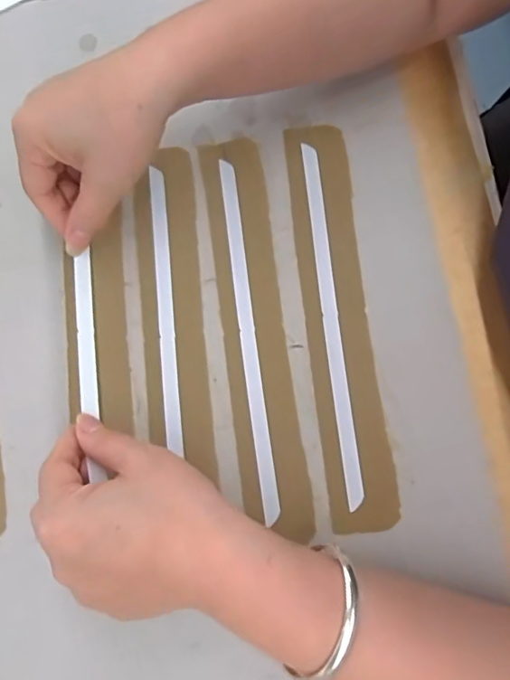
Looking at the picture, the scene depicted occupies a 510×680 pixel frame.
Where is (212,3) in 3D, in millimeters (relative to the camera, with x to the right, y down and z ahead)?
(-23, -183, 291)

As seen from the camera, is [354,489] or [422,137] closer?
[354,489]

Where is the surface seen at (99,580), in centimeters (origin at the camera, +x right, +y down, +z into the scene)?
(-6.9, 10.7, 23.9)

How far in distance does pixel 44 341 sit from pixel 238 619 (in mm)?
215

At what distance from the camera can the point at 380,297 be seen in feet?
1.121

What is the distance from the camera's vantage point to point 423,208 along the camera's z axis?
354 millimetres

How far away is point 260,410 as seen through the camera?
331 mm

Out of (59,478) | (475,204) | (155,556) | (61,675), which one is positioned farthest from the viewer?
(475,204)

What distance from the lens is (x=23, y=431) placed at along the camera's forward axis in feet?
1.105

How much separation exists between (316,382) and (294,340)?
0.099ft

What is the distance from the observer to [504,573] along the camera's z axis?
30.2 cm

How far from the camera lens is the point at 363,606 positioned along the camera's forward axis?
24.0cm

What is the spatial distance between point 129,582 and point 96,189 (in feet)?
0.673

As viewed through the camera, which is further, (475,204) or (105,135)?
(475,204)

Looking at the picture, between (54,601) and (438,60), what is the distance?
1.391 feet

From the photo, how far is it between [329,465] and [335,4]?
0.865 feet

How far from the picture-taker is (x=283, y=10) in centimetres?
29.3

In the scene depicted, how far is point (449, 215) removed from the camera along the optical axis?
0.351 meters

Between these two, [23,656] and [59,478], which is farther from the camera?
[23,656]

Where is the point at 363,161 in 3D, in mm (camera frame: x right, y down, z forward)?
(73, -120, 360)

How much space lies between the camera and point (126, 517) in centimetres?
23.4

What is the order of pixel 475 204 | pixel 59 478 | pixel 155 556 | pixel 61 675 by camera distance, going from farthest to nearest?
pixel 475 204
pixel 61 675
pixel 59 478
pixel 155 556

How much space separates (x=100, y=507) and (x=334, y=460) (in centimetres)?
14.5
